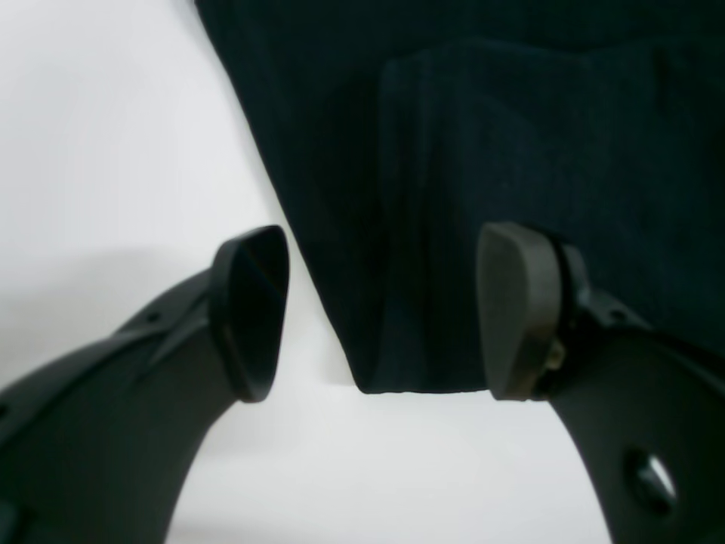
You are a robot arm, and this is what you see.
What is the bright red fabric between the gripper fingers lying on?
The fabric is dark navy or black, not red; it's on a white surface.
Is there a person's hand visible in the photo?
No, there's no hand in view.
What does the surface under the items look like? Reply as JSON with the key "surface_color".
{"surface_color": "white"}
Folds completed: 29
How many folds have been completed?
29 folds
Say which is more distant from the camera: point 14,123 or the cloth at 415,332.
point 14,123
